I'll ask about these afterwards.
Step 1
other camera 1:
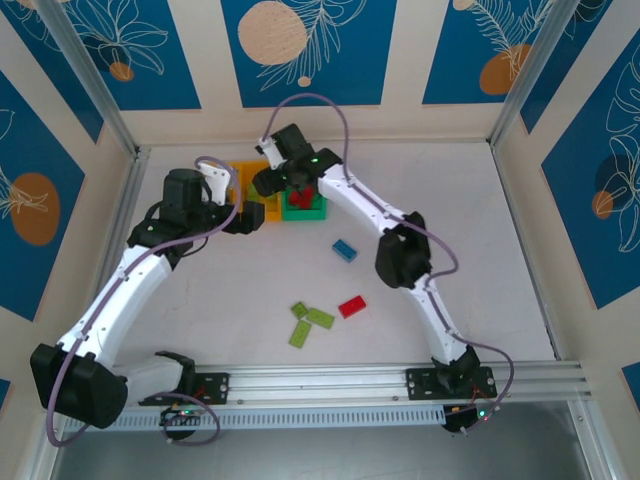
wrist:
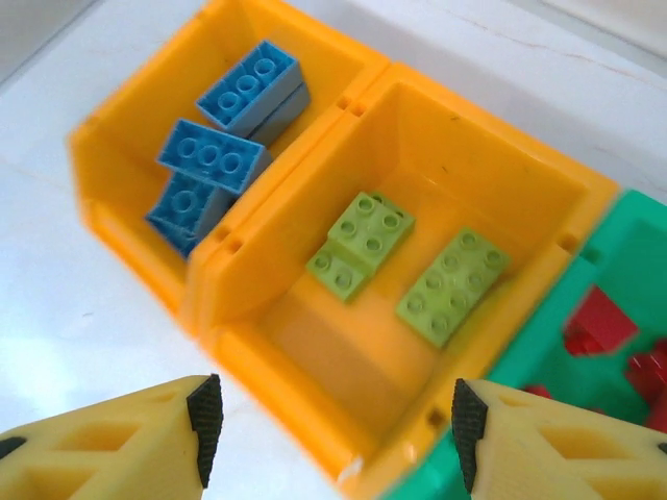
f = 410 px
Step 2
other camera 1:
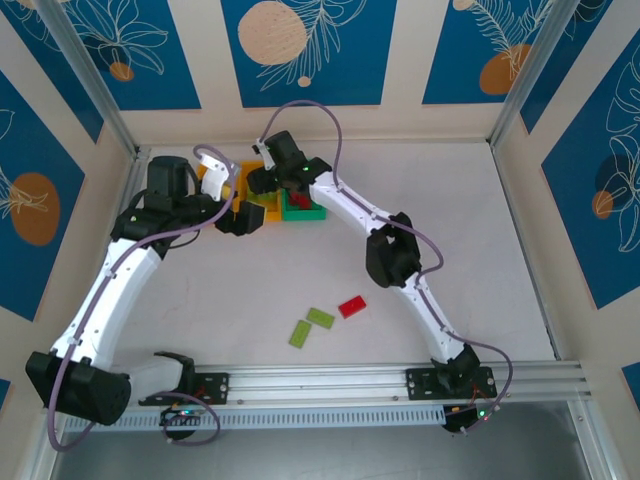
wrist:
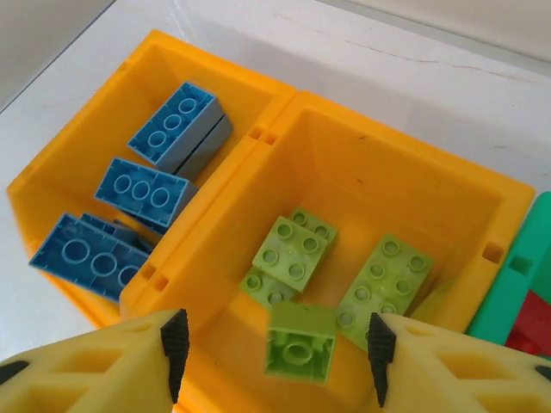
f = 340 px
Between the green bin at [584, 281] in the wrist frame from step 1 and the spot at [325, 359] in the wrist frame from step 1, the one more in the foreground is the green bin at [584, 281] in the wrist frame from step 1.
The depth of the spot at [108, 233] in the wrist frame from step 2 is 206 millimeters.
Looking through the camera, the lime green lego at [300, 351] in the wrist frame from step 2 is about 147 millimeters away.
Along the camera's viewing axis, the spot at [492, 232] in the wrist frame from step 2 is 136 millimeters out.
